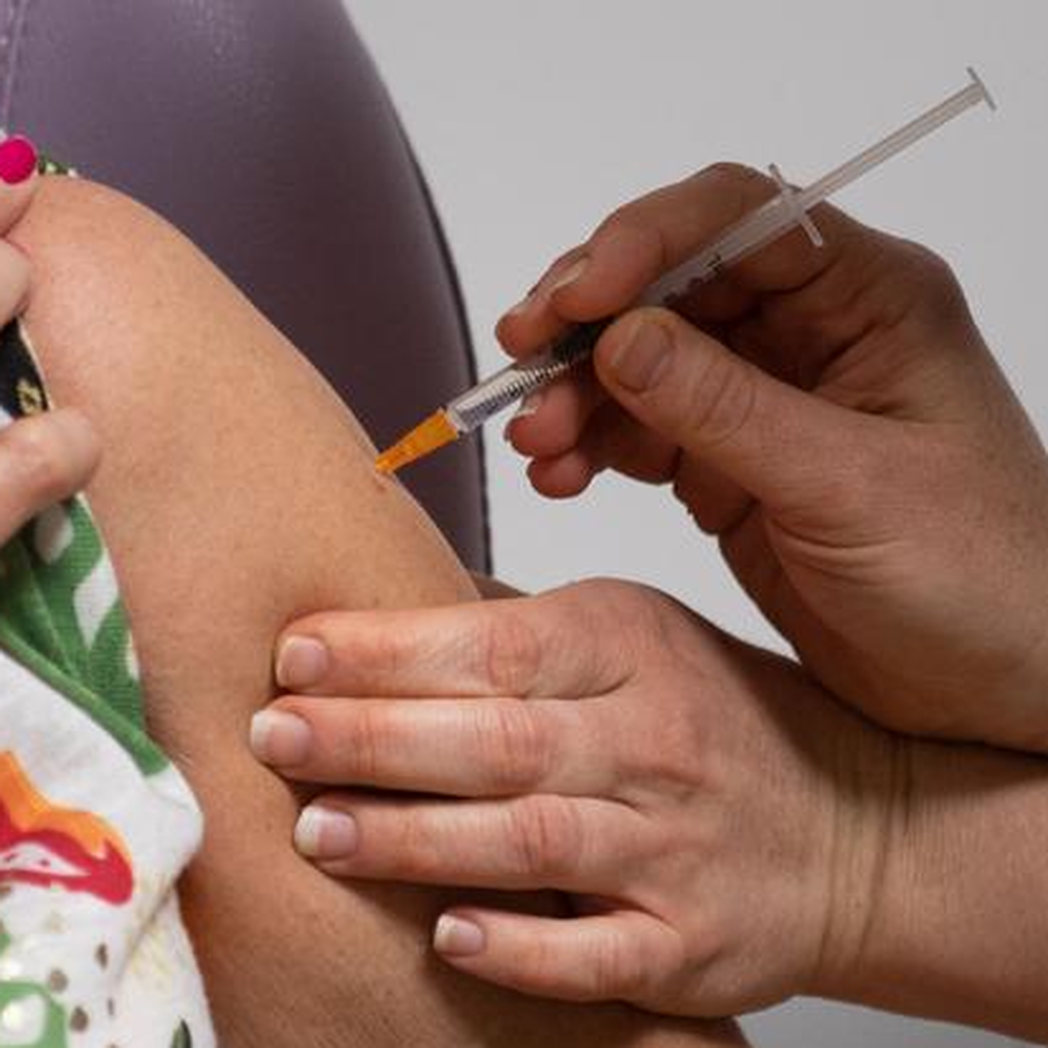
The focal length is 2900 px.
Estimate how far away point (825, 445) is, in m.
0.637
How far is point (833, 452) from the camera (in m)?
0.638
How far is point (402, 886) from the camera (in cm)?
60.6
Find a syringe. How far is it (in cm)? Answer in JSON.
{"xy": [671, 282], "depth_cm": 65.3}
